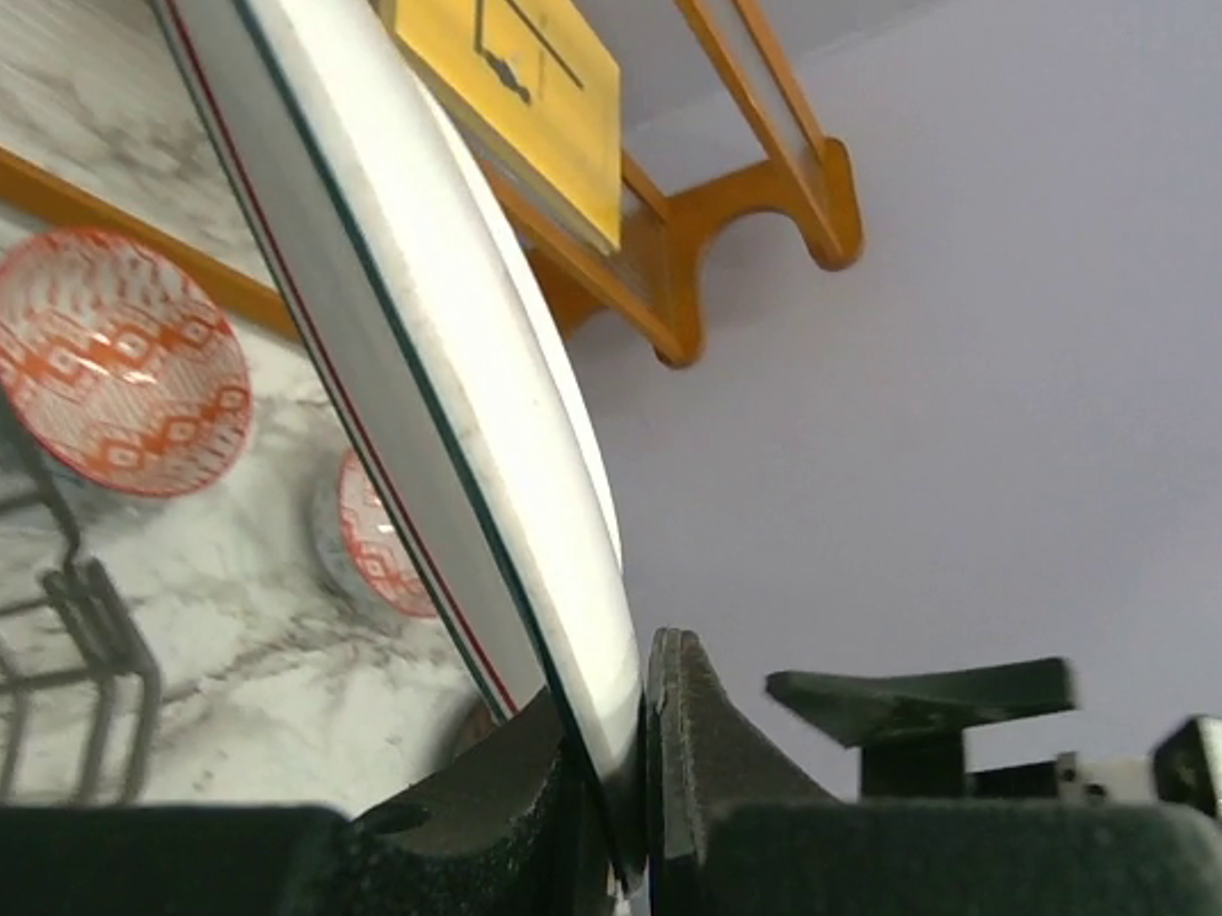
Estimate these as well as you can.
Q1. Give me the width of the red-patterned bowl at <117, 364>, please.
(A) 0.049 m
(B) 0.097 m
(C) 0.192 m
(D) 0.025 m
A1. (B) 0.097 m

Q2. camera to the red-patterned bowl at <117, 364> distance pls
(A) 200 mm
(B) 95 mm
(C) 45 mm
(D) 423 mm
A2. (D) 423 mm

